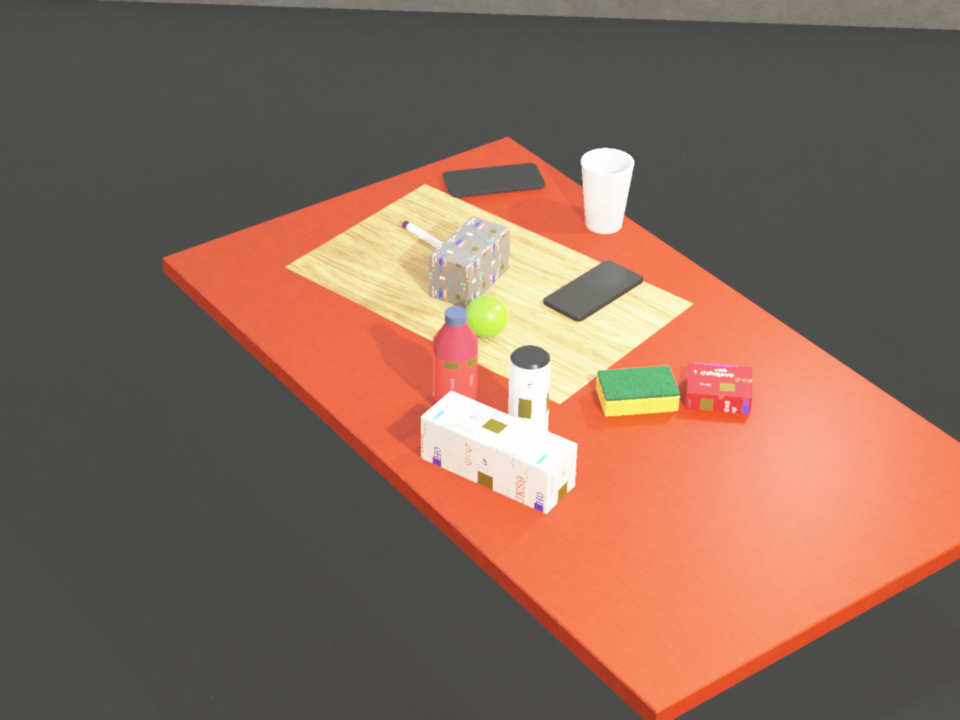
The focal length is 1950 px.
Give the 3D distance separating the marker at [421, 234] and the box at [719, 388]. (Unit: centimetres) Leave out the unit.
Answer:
59
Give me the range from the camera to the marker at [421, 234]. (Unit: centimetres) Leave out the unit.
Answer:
301
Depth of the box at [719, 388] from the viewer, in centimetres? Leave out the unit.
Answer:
267
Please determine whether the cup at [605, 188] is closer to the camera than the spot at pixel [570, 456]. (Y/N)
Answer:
N.
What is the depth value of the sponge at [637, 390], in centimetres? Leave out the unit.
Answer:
265
